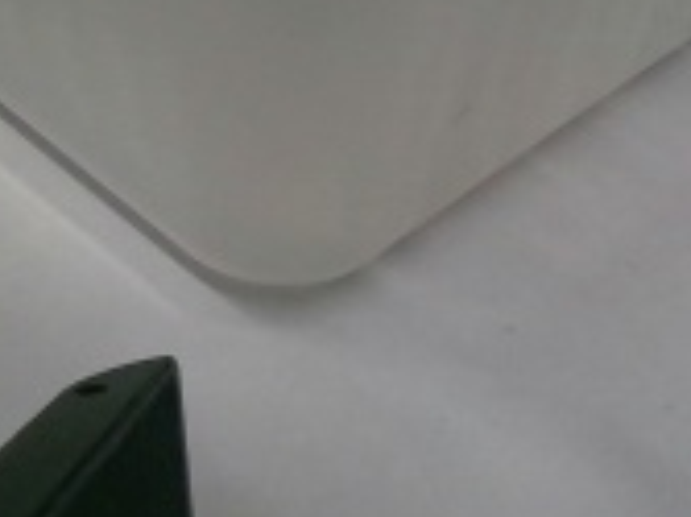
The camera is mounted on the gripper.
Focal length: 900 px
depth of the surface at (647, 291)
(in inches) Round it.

approx. 7 inches

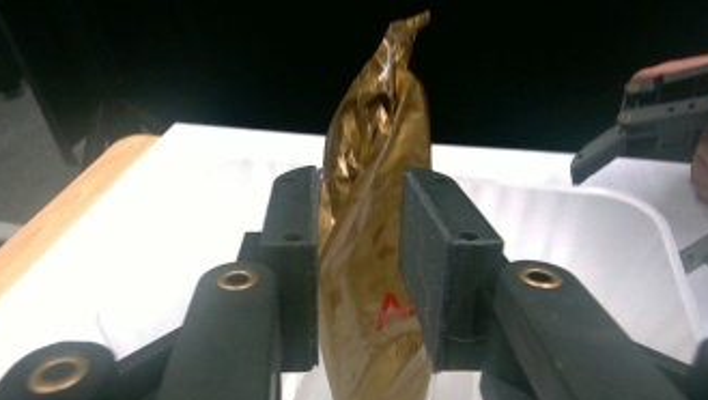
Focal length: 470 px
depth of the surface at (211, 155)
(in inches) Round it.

approx. 18 inches

